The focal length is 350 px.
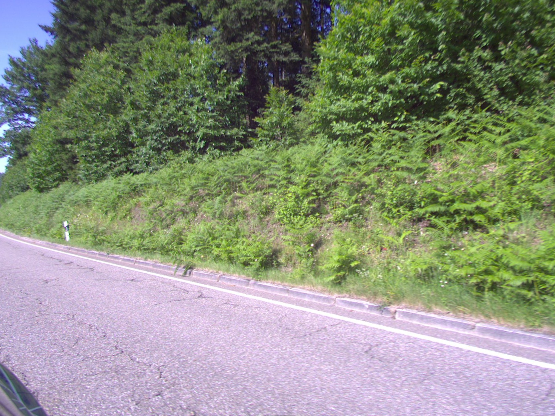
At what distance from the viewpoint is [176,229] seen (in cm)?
1133

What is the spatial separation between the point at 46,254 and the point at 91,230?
1.94 meters

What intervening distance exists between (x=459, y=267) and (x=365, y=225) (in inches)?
79.9

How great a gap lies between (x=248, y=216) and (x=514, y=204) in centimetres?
607

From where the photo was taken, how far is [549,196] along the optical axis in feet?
16.4

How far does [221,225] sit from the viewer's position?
8.90 metres

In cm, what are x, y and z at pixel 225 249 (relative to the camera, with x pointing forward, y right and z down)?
(834, -125, 97)

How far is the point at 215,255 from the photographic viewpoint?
27.9 ft

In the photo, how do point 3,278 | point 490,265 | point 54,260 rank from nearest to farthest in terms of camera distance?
1. point 490,265
2. point 3,278
3. point 54,260

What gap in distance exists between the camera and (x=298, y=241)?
686 cm

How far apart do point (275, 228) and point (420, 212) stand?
11.3ft

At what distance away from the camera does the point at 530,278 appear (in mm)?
4487

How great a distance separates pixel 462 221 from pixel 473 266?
1.05 metres

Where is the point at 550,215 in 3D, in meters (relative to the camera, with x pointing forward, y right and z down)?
(5.02, 4.00, 0.11)

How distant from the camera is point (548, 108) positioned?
19.2 ft

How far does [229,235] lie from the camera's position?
26.1ft

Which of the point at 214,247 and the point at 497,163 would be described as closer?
the point at 497,163

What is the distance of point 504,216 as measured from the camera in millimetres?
5437

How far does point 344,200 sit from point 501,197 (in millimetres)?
3041

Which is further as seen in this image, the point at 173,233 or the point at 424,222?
the point at 173,233

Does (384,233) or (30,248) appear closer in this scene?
(384,233)

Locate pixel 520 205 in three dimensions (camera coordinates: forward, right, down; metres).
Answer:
(5.29, 3.76, -0.04)

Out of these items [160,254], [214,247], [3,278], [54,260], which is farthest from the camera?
[54,260]
